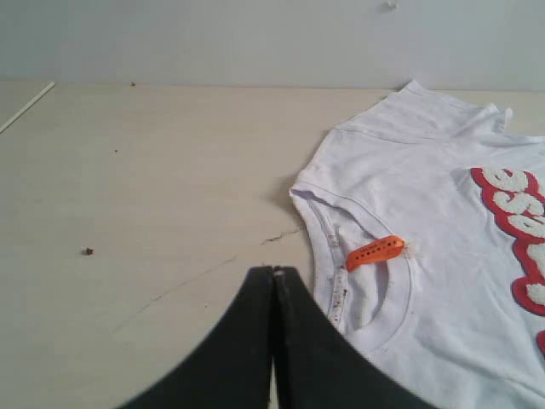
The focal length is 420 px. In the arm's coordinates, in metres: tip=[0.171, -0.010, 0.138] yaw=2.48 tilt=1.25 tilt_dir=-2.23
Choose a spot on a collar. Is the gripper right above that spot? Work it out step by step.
Collar: pixel (400, 298)
Spot straight below the gripper: below the image
Gap right in the image: about 0.100 m
Gap up in the image: about 0.127 m
Image right, in the arm's axes = (cos(yaw), sin(yaw)) = (cos(2.48), sin(2.48)) = (-0.789, 0.614)
Image up, in the arm's axes = (-sin(yaw), cos(yaw)) = (-0.614, -0.789)
Move = gap right * image right + gap up * image up = 0.100 * (-0.789, 0.614) + 0.127 * (-0.614, -0.789) = (-0.157, -0.039) m
New position = tip + move = (0.171, -0.010) + (-0.157, -0.039) = (0.014, -0.049) m
Length of the move = sqrt((-0.157)^2 + (-0.039)^2) = 0.162 m
Lined up (within 0.02 m)? 0.162 >= 0.02, so no
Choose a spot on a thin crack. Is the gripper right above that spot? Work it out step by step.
Thin crack: pixel (281, 234)
Spot straight below the gripper: below the image
Gap right in the image: about 0.009 m
Gap up in the image: about 0.200 m
Image right, in the arm's axes = (cos(yaw), sin(yaw)) = (cos(2.48), sin(2.48)) = (-0.789, 0.614)
Image up, in the arm's axes = (-sin(yaw), cos(yaw)) = (-0.614, -0.789)
Move = gap right * image right + gap up * image up = 0.009 * (-0.789, 0.614) + 0.200 * (-0.614, -0.789) = (-0.130, -0.152) m
New position = tip + move = (0.171, -0.010) + (-0.130, -0.152) = (0.041, -0.162) m
Length of the move = sqrt((-0.130)^2 + (-0.152)^2) = 0.200 m
Lined up (within 0.02 m)? 0.200 >= 0.02, so no
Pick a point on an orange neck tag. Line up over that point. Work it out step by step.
Orange neck tag: pixel (375, 252)
Spot straight below the gripper: below the image
Gap right in the image: about 0.086 m
Gap up in the image: about 0.163 m
Image right, in the arm's axes = (cos(yaw), sin(yaw)) = (cos(2.48), sin(2.48)) = (-0.789, 0.614)
Image up, in the arm's axes = (-sin(yaw), cos(yaw)) = (-0.614, -0.789)
Move = gap right * image right + gap up * image up = 0.086 * (-0.789, 0.614) + 0.163 * (-0.614, -0.789) = (-0.168, -0.076) m
New position = tip + move = (0.171, -0.010) + (-0.168, -0.076) = (0.003, -0.086) m
Length of the move = sqrt((-0.168)^2 + (-0.076)^2) = 0.184 m
Lined up already (within 0.02 m)? 0.184 >= 0.02, so no
